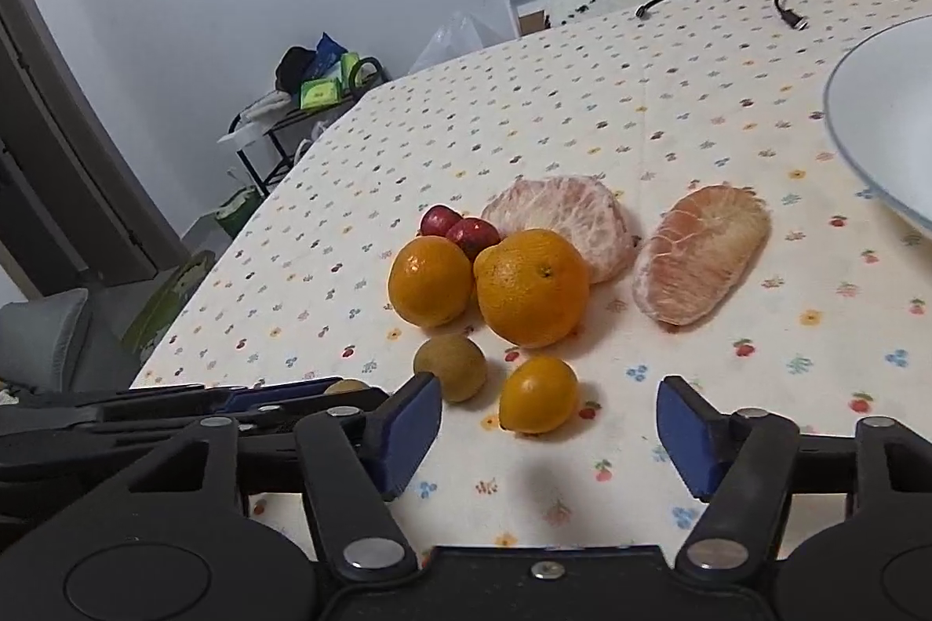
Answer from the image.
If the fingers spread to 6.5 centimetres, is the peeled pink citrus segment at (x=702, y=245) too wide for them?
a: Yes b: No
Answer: b
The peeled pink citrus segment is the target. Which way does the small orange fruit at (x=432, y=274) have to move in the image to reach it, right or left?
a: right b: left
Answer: a
